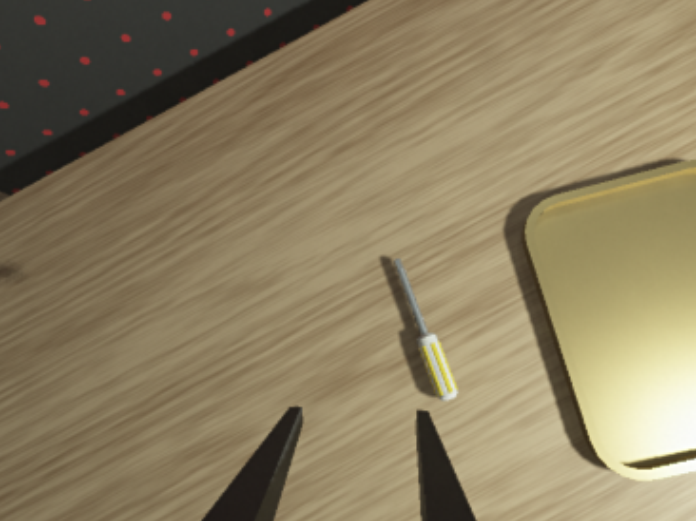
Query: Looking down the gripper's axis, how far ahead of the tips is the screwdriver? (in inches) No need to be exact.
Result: 8 inches forward.
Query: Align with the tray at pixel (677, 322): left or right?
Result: Confirmed: right.
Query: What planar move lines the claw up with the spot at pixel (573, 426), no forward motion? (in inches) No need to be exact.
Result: Move the gripper 6 inches right and 5 inches down.
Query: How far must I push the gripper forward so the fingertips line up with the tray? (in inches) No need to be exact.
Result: Close to 8 inches.
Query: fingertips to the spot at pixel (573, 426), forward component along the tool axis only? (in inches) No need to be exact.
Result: 7 inches ahead.
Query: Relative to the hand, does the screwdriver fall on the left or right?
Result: Should be right.
